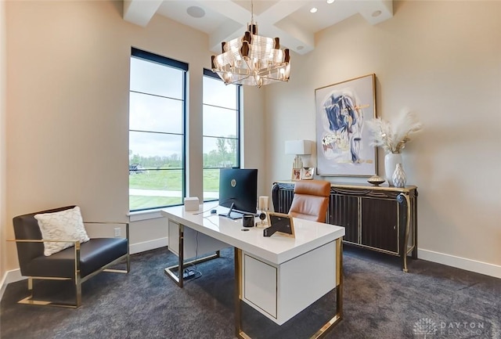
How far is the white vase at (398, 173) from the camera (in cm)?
299.4
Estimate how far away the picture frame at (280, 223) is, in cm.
172.8
